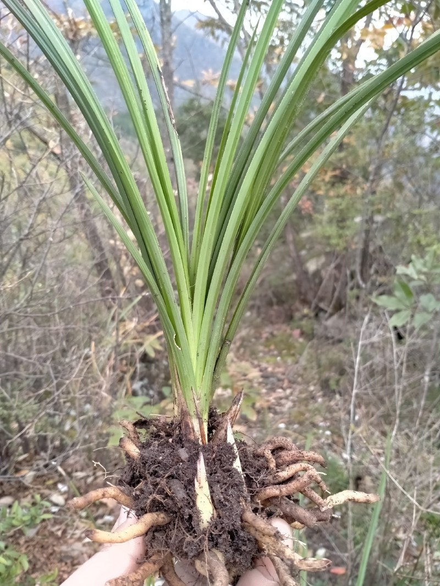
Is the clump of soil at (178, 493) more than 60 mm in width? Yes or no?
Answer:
yes
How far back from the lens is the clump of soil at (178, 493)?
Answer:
The clump of soil at (178, 493) sits about 280 mm away.
